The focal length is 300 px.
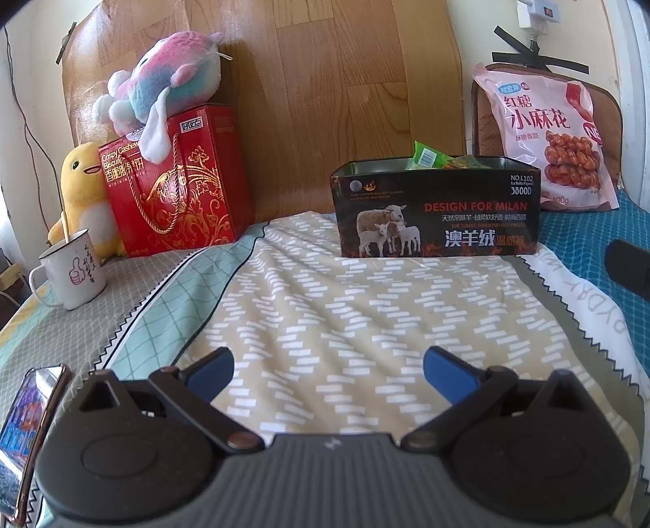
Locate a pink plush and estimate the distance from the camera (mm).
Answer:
(162, 89), 265 mm

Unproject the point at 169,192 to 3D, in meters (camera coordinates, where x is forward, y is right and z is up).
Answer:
(0.362, -0.224, 0.120)

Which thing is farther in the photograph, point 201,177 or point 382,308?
point 201,177

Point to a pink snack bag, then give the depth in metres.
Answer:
(548, 142), 0.297 metres

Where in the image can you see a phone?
[29,426]

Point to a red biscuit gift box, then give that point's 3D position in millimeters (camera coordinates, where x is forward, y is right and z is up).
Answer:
[178, 182], at (357, -208, 131)

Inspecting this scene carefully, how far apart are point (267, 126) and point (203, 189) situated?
142mm

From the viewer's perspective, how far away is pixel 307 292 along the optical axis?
0.807 ft

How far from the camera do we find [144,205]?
370mm

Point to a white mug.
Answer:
(70,274)

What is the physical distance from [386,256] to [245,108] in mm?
323

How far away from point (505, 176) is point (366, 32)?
0.982ft

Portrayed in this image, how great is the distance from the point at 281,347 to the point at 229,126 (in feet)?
1.13

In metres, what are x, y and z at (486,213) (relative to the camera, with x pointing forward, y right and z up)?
(0.240, 0.135, 0.058)

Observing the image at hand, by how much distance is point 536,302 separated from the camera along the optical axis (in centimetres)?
18.6

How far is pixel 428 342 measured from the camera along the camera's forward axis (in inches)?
7.01

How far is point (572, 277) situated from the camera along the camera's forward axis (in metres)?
0.20

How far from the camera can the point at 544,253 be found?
23.9cm

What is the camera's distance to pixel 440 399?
0.14 metres

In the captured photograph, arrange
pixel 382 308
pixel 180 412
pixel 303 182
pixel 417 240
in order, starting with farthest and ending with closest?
pixel 303 182
pixel 417 240
pixel 382 308
pixel 180 412

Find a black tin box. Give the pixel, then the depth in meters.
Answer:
[437, 211], 0.249 meters

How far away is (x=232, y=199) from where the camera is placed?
389 millimetres

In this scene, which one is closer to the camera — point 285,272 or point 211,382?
point 211,382
